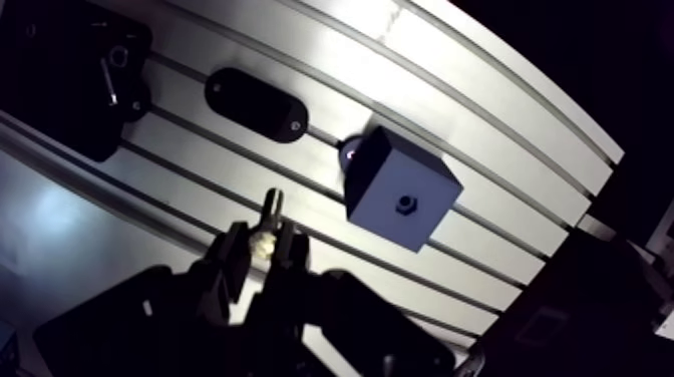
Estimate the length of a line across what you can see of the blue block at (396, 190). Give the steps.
True size ≈ 10.0 cm
Edge pixels: (349, 164), (443, 216)
Size in pixels = √((443 − 349)² + (216 − 164)²) = 107 px
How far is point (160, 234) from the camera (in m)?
0.40
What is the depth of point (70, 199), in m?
0.37
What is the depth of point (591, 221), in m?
1.55
